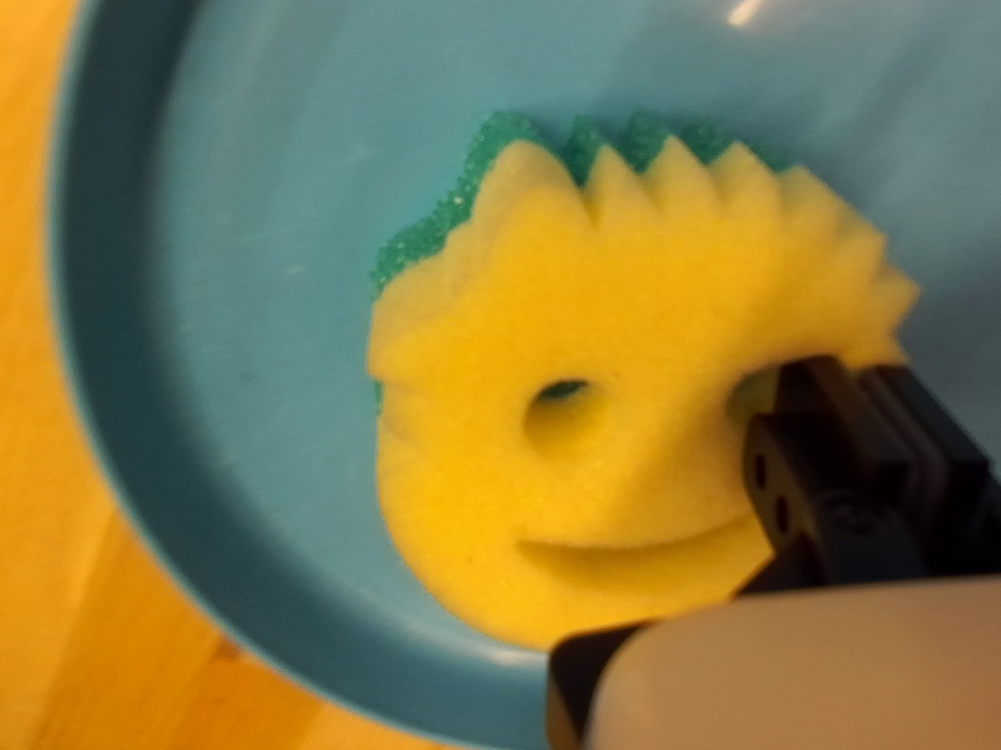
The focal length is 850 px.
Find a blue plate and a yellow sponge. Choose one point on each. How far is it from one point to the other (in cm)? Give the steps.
Blue plate: pixel (107, 362), depth ≈ 15.3 cm
Yellow sponge: pixel (630, 315), depth ≈ 13.6 cm
Offset in the image plane ≈ 9.1 cm
Depth offset = 15.3 - 13.6 = 1.7 cm
Total distance = sqrt(offset in the image plane^2 + depth offset^2) = sqrt(9.1^2 + 1.7^2) = 9.3 cm
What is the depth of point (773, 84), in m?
0.152
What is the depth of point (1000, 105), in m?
0.158
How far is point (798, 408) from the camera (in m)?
0.144
